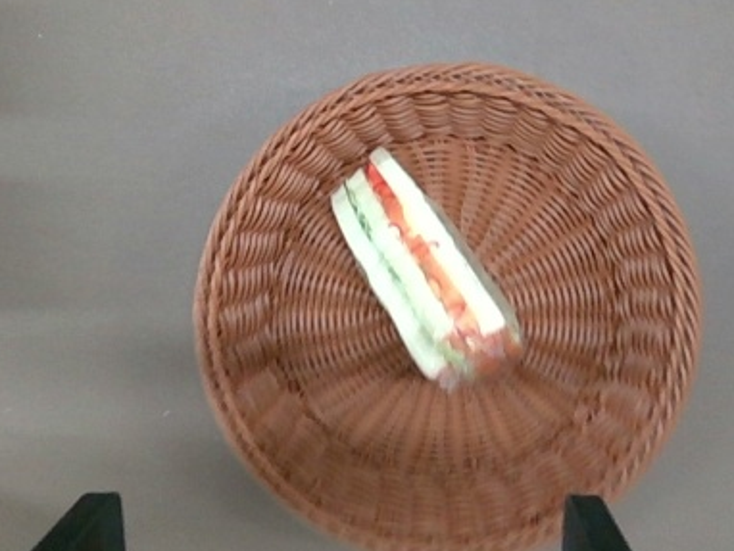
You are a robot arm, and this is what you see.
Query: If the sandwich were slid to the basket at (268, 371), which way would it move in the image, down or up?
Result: down
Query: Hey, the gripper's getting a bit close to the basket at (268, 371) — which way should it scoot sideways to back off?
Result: right
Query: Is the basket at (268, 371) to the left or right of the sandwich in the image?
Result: left
